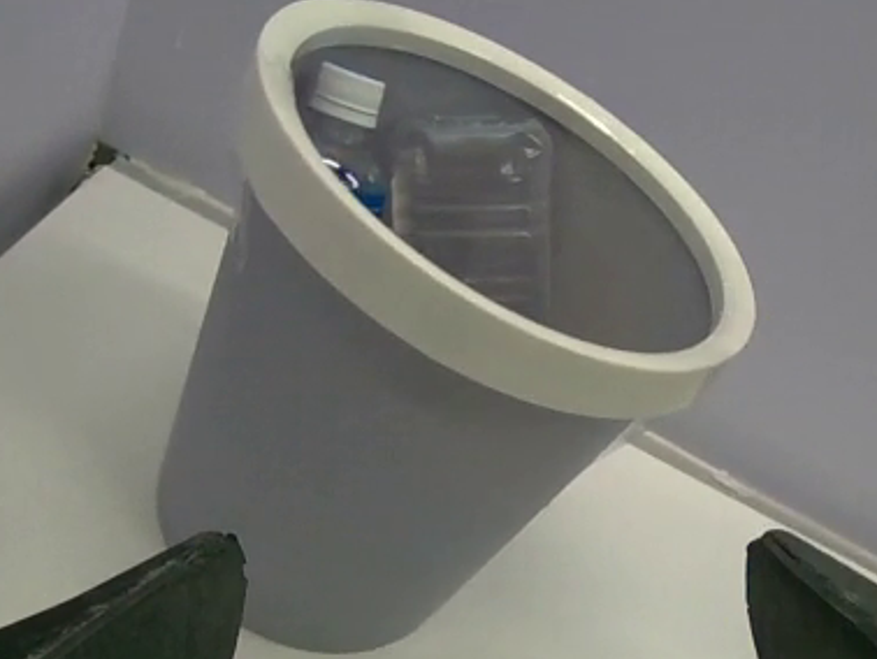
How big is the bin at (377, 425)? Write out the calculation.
Actual size ≈ 32.4 cm
Edge pixels: (160, 498), (597, 106)
Apparent size = √((597 - 160)² + (498 - 106)²) = 587 px
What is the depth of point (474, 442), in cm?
37.5
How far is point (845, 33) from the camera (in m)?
0.618
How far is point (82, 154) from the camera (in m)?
0.710
